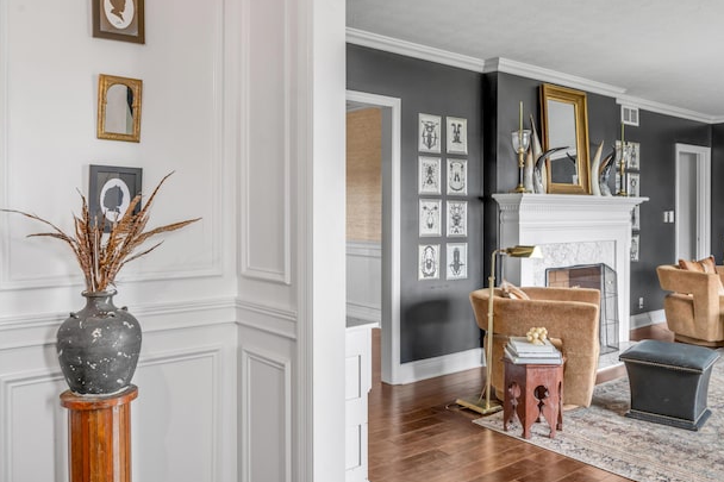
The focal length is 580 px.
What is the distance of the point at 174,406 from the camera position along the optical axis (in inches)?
92.7

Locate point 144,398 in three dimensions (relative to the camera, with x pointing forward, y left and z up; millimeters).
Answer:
(2292, 864, -625)

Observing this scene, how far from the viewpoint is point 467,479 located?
118 inches

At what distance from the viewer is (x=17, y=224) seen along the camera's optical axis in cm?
201

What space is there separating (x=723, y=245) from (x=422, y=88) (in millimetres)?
5605

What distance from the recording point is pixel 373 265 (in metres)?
6.88

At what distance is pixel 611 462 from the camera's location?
125 inches

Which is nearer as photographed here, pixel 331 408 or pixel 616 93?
pixel 331 408

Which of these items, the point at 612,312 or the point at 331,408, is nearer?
the point at 331,408

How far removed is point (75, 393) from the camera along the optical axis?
185cm

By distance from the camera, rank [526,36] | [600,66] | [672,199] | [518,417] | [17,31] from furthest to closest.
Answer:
1. [672,199]
2. [600,66]
3. [526,36]
4. [518,417]
5. [17,31]

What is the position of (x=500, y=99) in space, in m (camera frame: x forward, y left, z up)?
(5.13, -1.23, 1.25)

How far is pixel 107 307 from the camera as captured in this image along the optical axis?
6.21 feet

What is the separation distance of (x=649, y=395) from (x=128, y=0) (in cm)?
375

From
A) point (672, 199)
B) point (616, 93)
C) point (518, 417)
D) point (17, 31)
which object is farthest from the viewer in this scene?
point (672, 199)

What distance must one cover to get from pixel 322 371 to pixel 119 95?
51.0 inches

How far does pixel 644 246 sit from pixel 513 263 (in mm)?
3023

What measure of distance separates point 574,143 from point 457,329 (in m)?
2.26

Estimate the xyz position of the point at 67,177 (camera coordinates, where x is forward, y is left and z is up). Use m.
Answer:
(2.10, 1.08, 0.23)

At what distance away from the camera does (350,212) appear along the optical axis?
7.17m

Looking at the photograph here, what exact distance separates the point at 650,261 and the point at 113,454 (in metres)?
6.97

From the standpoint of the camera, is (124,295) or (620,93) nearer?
(124,295)

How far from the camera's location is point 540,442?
3461 millimetres
